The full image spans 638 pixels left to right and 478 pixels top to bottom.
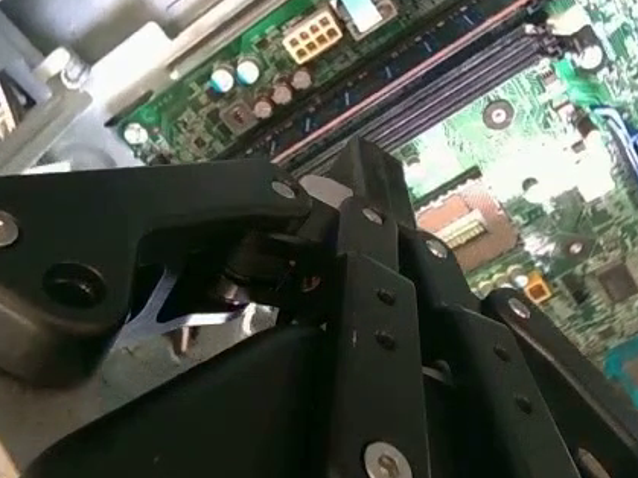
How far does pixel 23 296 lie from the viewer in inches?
2.61

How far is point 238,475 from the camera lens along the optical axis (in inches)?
2.55

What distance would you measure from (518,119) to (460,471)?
0.581ft

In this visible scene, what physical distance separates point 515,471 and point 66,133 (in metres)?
0.221

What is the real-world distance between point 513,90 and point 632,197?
74mm

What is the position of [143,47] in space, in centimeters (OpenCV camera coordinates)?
(-6.4, -7.0, 21.6)

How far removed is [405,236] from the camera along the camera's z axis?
124 mm

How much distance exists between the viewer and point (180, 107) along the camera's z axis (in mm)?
224

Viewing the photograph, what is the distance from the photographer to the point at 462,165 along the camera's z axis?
0.237 metres

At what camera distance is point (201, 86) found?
8.62 inches

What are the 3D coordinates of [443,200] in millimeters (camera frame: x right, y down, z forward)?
(51, -16, 243)

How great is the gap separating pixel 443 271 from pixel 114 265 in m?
0.064

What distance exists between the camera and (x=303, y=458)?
0.229 ft

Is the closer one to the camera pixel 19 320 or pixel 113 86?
pixel 19 320

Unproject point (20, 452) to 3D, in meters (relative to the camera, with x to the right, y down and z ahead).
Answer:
(-0.030, 0.021, 0.063)

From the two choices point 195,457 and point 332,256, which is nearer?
point 195,457

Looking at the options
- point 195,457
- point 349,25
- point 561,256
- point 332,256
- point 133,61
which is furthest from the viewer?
point 561,256

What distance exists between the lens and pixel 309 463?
0.067 metres

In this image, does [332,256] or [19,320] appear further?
[332,256]

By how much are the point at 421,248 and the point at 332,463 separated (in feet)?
0.212

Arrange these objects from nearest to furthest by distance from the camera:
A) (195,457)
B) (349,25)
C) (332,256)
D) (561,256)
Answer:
(195,457), (332,256), (349,25), (561,256)

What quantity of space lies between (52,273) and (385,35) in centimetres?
16.3

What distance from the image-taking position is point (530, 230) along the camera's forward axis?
0.832 ft
